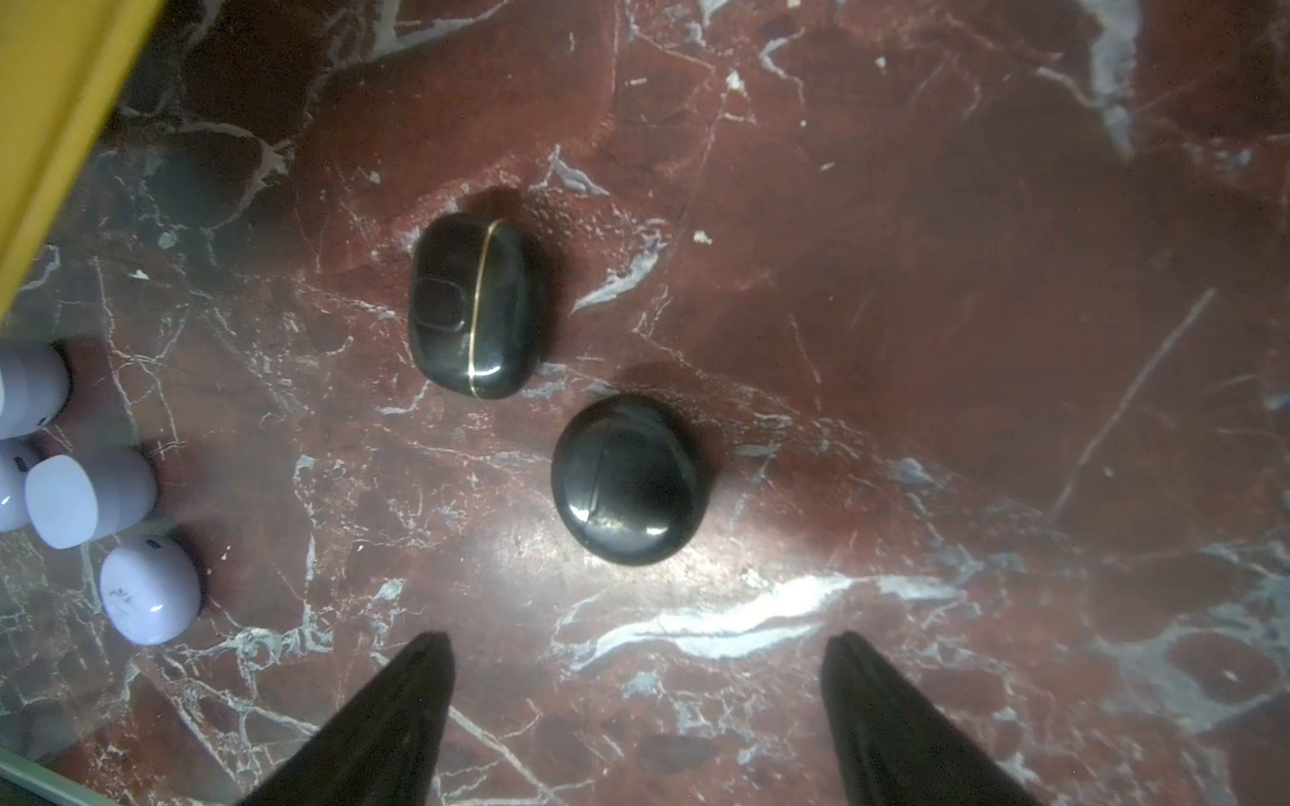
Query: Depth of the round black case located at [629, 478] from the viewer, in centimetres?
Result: Approximately 13.1 cm.
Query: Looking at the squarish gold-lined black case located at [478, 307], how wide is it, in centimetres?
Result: It's about 4.2 cm across.
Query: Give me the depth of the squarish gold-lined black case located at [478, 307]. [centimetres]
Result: Close to 13.5 cm.
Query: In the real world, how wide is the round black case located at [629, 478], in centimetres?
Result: Somewhere near 4.7 cm.
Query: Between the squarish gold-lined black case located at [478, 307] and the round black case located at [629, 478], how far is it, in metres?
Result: roughly 0.065 m
